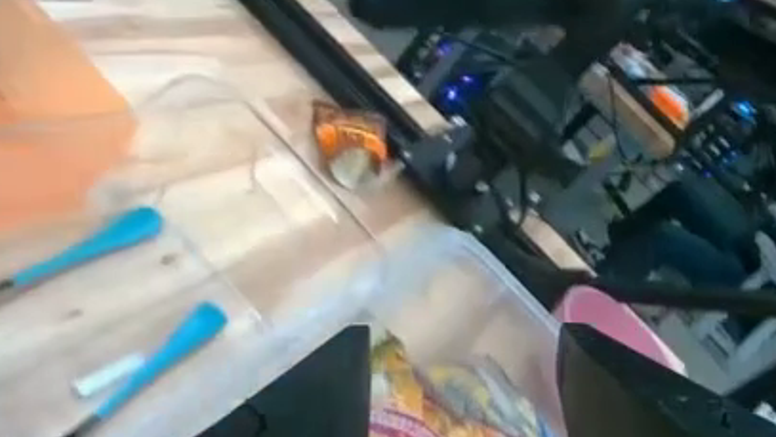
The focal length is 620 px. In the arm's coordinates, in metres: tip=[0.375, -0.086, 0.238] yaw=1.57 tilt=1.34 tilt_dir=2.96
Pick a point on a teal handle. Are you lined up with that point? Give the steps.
Teal handle: pixel (136, 226)
Spot straight below the gripper: below the picture
Gap right in the picture ≈ -0.064 m
Gap up in the picture ≈ 0.254 m
Picture right, in the arm's axes = (cos(yaw), sin(yaw)) = (cos(1.57), sin(1.57)) = (0.001, 1.000)
Picture up, in the arm's axes = (-sin(yaw), cos(yaw)) = (-1.000, 0.001)
Move = gap right · picture right + gap up · picture up = -0.064 · (0.001, 1.000) + 0.254 · (-1.000, 0.001) = (-0.254, -0.064) m
Target = tip + move = (0.375, -0.086) + (-0.254, -0.064) = (0.121, -0.150) m
Length of the move = √((-0.254)² + (-0.064)²) = 0.262 m
Lined up (within 0.02 m)? 0.262 ≥ 0.02, so no
